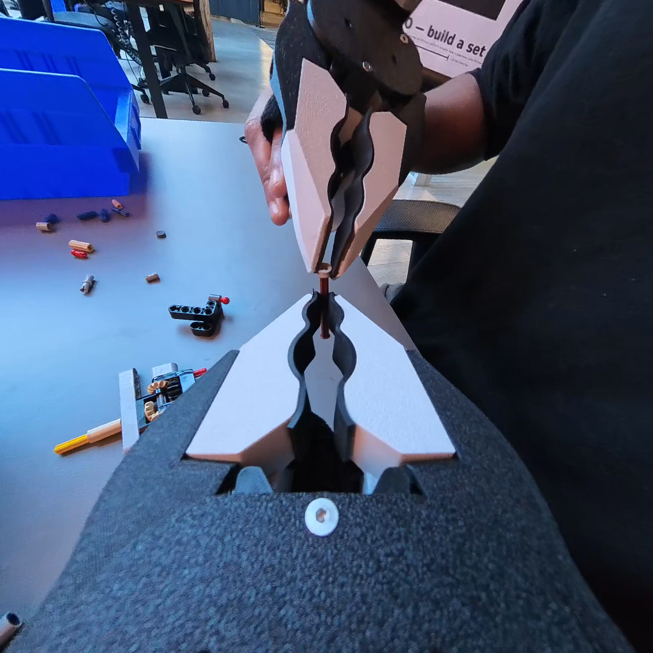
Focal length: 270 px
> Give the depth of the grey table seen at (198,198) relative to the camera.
32.1 centimetres.
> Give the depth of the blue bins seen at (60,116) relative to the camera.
23.2 centimetres.
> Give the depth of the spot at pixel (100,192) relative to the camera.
29.0 centimetres.
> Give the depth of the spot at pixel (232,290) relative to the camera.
23.8 centimetres.
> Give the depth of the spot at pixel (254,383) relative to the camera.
8.3 centimetres.
